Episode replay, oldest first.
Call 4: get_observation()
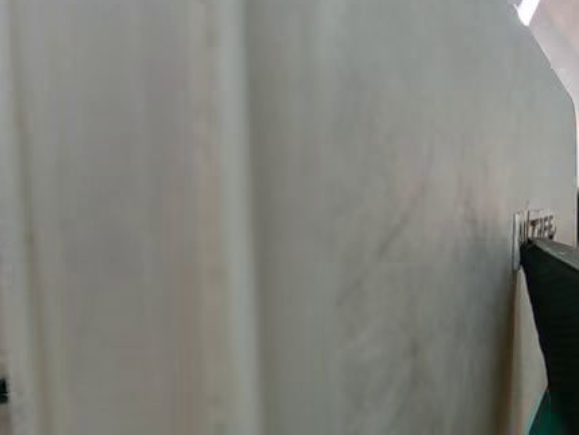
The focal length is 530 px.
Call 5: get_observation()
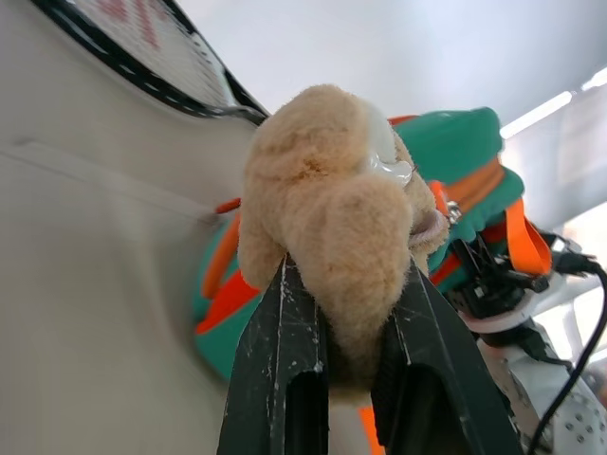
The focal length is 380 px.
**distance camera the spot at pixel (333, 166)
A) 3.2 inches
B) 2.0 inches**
A)

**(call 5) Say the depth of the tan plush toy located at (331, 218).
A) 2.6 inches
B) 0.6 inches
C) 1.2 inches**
A)

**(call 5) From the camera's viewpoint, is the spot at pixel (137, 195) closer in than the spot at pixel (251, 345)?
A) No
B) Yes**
A)

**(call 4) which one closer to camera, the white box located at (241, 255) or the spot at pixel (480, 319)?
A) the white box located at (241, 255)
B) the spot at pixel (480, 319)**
A)

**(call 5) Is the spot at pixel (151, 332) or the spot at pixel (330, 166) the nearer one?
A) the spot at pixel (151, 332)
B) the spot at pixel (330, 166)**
B)

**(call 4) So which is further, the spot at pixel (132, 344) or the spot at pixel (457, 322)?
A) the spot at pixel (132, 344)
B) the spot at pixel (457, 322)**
B)

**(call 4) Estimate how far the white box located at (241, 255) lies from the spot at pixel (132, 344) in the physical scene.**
0.5 inches

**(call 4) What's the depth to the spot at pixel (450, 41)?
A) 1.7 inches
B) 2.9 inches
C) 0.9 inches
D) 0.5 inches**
B)

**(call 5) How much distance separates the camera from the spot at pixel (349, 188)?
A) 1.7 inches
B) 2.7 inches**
B)

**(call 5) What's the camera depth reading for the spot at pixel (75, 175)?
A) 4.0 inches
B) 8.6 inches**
B)

